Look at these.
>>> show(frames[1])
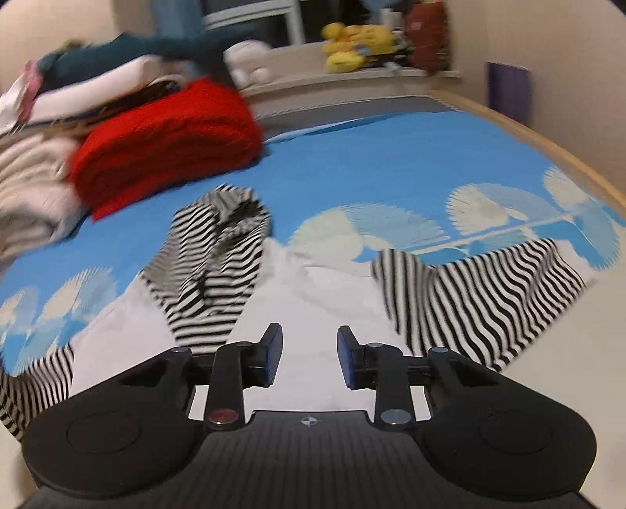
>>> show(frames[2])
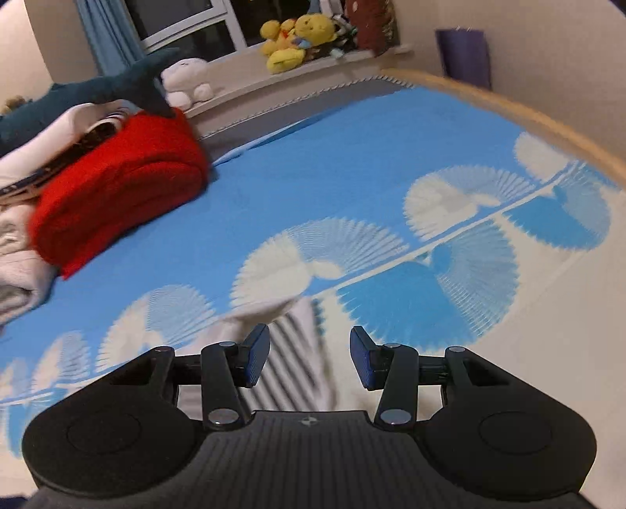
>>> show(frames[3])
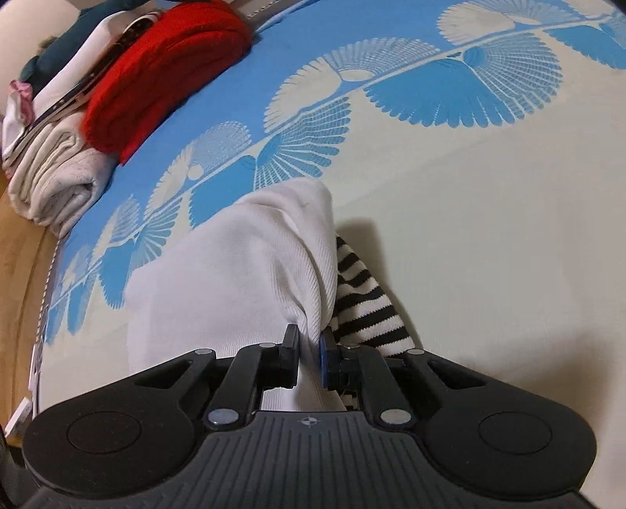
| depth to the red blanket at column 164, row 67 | 0.557 m |
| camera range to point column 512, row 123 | 0.197 m |
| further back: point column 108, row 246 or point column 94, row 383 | Point column 108, row 246 |
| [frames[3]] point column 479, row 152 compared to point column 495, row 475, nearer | Point column 495, row 475 |
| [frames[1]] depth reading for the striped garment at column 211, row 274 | 0.424 m |
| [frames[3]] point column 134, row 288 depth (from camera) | 0.199 m |
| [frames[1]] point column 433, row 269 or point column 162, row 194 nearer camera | Point column 433, row 269 |
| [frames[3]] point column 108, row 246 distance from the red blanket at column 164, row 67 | 0.473 m |
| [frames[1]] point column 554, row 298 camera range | 0.307 m |
